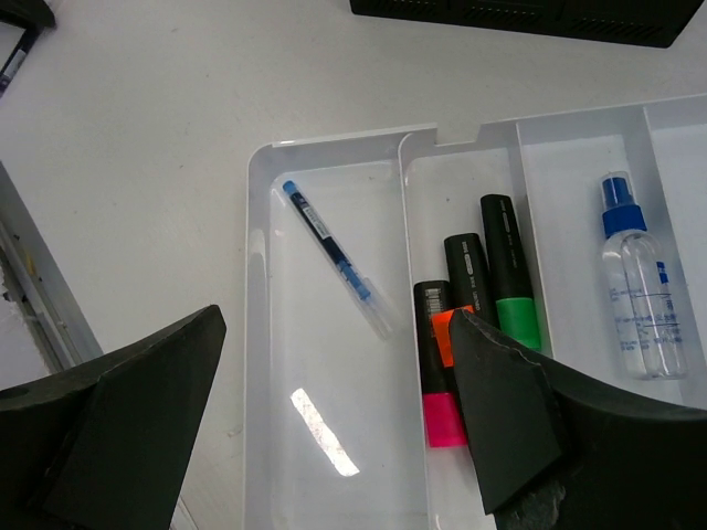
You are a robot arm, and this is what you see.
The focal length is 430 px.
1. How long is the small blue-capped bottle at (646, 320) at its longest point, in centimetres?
I make the small blue-capped bottle at (646, 320) about 12.9 cm.
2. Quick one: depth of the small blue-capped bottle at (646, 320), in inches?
That's 9.9 in.
